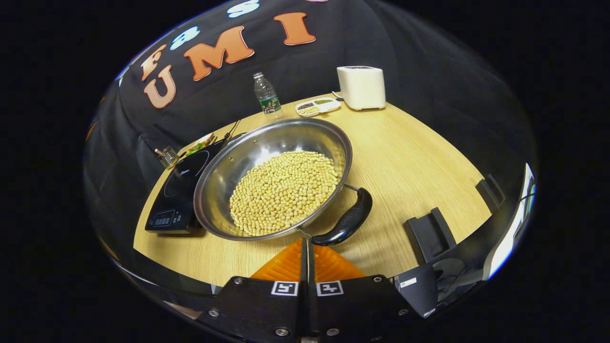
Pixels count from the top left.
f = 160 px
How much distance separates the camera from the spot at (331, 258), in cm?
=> ~10.1 centimetres.
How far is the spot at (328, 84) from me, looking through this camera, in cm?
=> ~67.4 centimetres.
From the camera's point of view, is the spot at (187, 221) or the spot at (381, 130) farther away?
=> The spot at (381, 130).
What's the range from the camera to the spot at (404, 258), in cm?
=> ~12.7 centimetres.
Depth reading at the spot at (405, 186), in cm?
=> ~20.1 centimetres.
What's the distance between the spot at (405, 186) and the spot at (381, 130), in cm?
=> ~19.1 centimetres.
